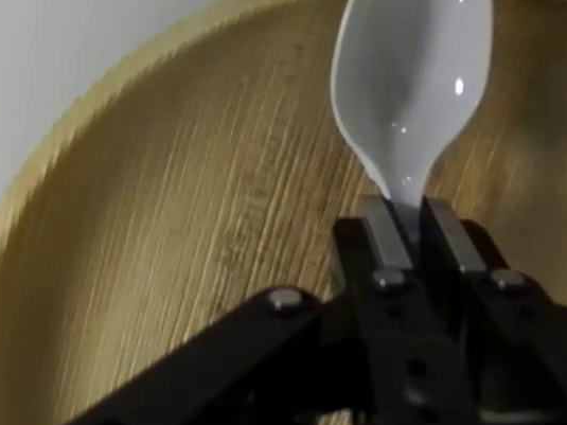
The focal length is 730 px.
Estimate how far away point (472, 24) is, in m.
0.166
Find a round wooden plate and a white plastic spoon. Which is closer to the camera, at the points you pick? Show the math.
Round wooden plate: at (147, 255), depth ≈ 21.0 cm
White plastic spoon: at (418, 42), depth ≈ 16.9 cm
Compare the depths: 16.9 < 21.0
Answer: white plastic spoon
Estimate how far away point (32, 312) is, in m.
0.203
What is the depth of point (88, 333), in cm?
20.9
